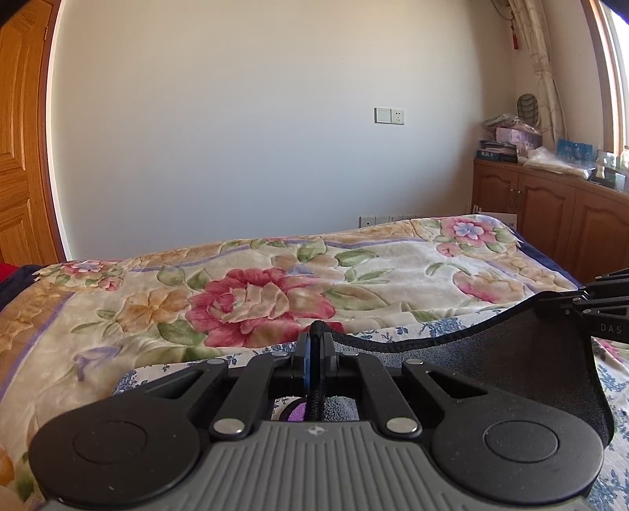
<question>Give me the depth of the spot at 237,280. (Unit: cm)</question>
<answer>58.1</answer>
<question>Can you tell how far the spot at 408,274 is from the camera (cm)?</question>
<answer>58.8</answer>
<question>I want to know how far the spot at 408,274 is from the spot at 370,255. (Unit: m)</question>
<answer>0.114</answer>
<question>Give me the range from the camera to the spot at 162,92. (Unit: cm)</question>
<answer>108.8</answer>
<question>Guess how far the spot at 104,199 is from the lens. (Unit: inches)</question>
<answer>48.5</answer>
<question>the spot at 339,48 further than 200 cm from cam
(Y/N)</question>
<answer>N</answer>
